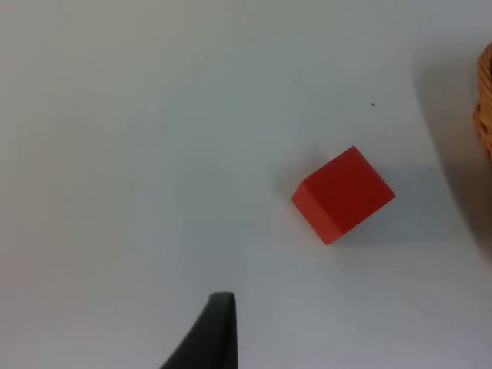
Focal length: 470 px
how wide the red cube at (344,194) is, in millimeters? 65 mm
